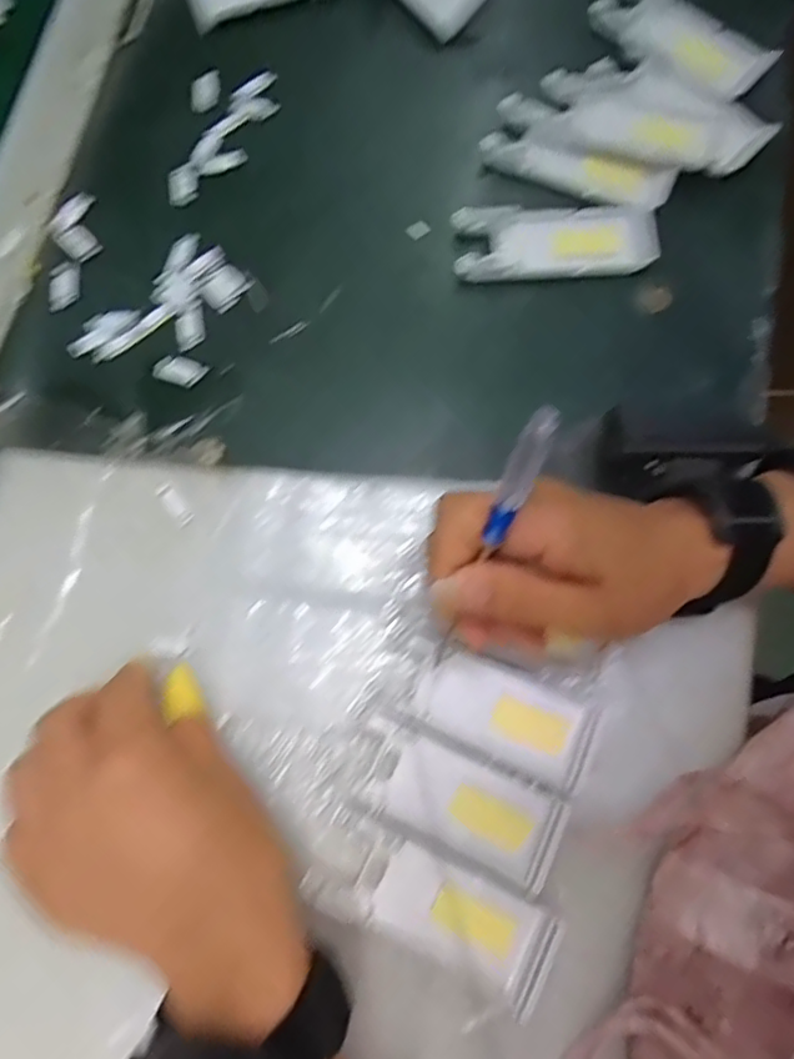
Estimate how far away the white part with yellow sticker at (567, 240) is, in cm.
39.3
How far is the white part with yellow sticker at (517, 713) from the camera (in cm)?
32.4
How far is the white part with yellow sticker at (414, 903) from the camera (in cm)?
29.7
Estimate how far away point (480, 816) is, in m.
0.307
